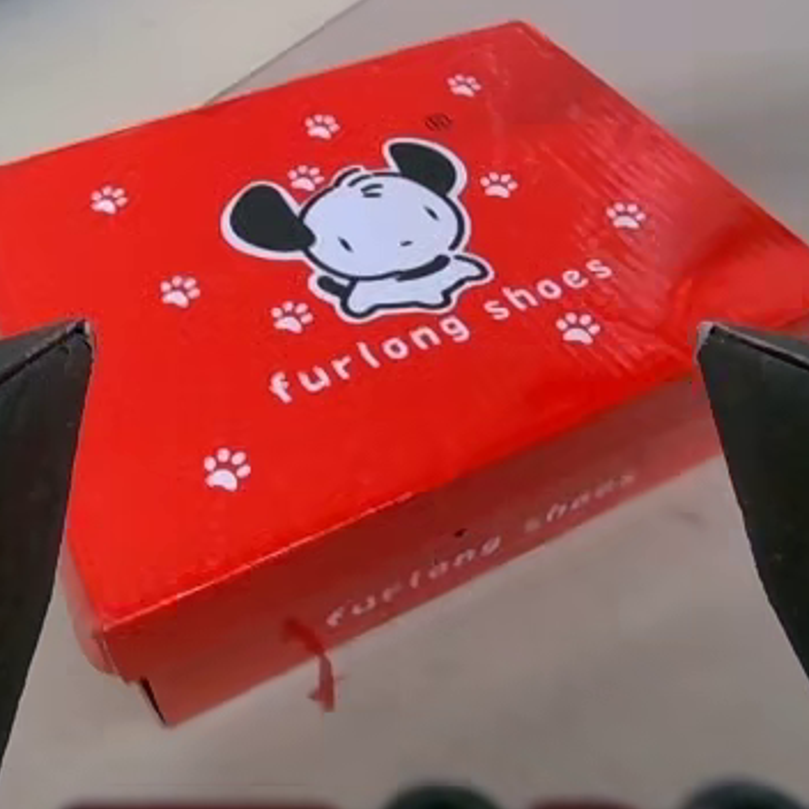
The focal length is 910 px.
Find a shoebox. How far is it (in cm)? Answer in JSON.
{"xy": [394, 295], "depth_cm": 23.3}
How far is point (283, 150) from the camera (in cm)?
27.4
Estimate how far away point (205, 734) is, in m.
0.239
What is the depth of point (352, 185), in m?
0.263
